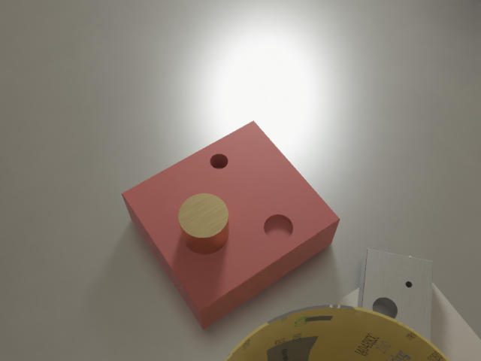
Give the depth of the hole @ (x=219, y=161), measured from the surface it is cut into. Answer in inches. About 0.9 inches
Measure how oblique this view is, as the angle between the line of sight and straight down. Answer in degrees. About 31 degrees
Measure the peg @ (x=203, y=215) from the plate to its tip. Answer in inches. About 1.3 inches
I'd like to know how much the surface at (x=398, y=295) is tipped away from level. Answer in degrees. About 0 degrees
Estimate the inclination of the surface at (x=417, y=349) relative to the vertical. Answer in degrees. About 1 degree
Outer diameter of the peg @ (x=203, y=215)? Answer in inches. About 1.5 inches
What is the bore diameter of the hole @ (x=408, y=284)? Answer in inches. About 0.2 inches
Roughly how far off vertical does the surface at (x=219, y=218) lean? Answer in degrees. About 90 degrees
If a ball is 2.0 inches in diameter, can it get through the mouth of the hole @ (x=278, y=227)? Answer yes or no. No
